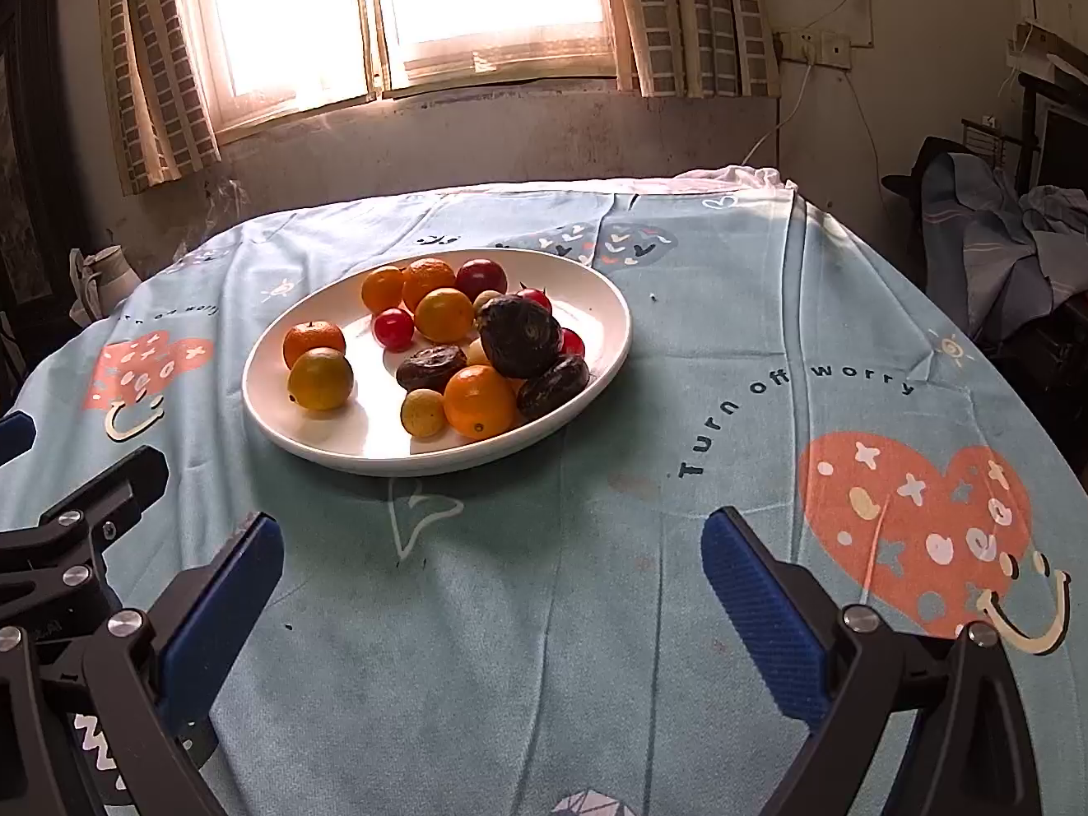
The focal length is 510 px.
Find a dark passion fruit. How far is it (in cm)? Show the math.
Position in the image: (431, 366)
Edge pixels: (408, 391), (453, 345)
Size in the image = √((453 - 408)² + (391 - 345)²) = 64 px
Physical size ≈ 3.9 cm
Distance from the camera = focal length · physical size / size in the image = 510 · 3.9 / 64 = 31.1 cm
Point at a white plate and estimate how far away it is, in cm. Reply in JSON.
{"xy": [363, 437], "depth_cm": 28.3}
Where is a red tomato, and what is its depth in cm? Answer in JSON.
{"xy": [395, 329], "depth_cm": 34.8}
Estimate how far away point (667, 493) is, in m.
0.221
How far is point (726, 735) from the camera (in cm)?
12.3
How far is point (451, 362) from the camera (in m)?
0.295
